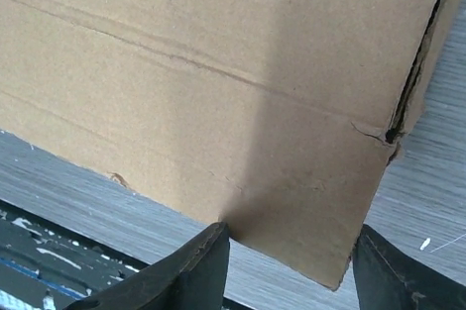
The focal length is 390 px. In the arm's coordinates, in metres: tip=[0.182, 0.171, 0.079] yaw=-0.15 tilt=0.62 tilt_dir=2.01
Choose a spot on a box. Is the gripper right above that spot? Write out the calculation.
Box: pixel (241, 80)
Going straight down, the gripper lands at: (286, 228)
Offset right in the image: about -0.012 m
Offset up in the image: about 0.056 m
Image right, in the arm's axes = (cos(yaw), sin(yaw)) = (cos(-0.15), sin(-0.15)) = (0.989, -0.149)
Image up, in the arm's axes = (-sin(yaw), cos(yaw)) = (0.149, 0.989)
Move = offset right * image right + offset up * image up = -0.012 * (0.989, -0.149) + 0.056 * (0.149, 0.989) = (-0.004, 0.057) m
New position = tip + move = (0.182, 0.171) + (-0.004, 0.057) = (0.178, 0.228) m
Distance to move = sqrt((-0.004)^2 + 0.057^2) = 0.057 m
Lined up (within 0.02 m)? 0.057 >= 0.02, so no
